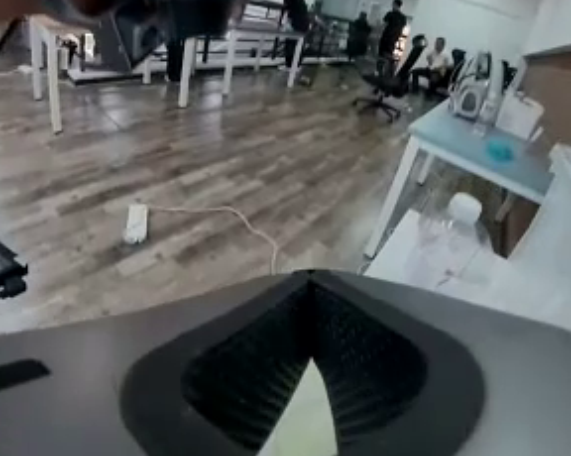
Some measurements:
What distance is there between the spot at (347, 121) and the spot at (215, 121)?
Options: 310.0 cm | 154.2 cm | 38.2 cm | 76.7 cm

154.2 cm

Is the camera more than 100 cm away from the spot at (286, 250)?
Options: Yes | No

Yes

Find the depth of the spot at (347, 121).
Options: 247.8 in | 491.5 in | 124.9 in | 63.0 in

124.9 in

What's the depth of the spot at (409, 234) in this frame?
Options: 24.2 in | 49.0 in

24.2 in

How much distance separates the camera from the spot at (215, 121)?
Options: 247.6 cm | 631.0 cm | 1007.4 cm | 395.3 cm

247.6 cm

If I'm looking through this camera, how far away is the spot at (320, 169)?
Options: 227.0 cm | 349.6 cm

227.0 cm

